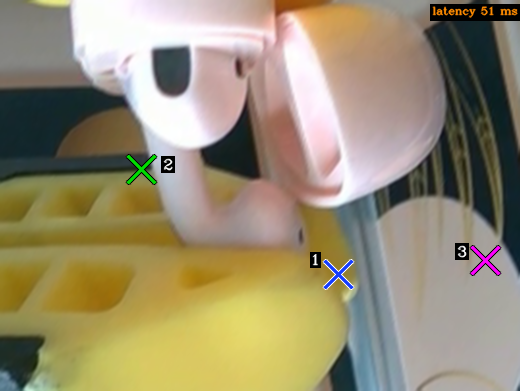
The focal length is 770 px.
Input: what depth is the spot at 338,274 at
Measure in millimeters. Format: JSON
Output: {"estimate_mm": 105}
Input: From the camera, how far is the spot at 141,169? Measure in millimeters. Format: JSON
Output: {"estimate_mm": 125}
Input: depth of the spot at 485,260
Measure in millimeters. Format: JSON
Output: {"estimate_mm": 755}
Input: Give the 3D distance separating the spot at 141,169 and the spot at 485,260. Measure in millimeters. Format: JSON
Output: {"estimate_mm": 676}
